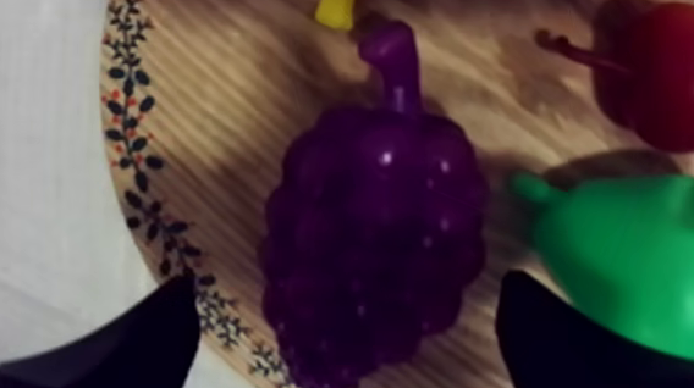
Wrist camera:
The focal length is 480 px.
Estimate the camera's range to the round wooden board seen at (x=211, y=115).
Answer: 16.5 cm
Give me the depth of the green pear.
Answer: 11.1 cm
